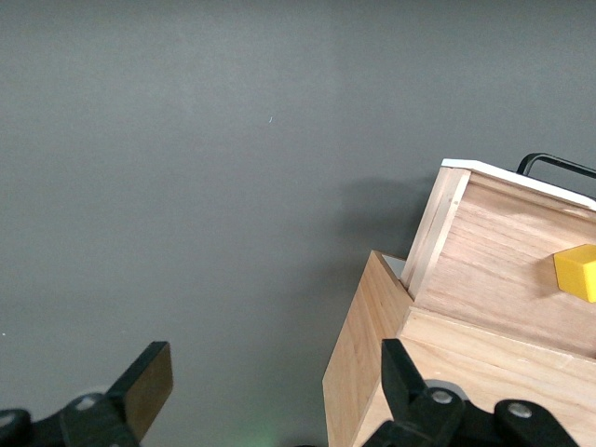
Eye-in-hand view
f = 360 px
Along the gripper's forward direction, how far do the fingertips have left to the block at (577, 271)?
Approx. 9.8 in

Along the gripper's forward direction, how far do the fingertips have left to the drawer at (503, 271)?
Approx. 11.4 in

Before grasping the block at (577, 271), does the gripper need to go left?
No

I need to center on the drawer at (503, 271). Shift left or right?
Right

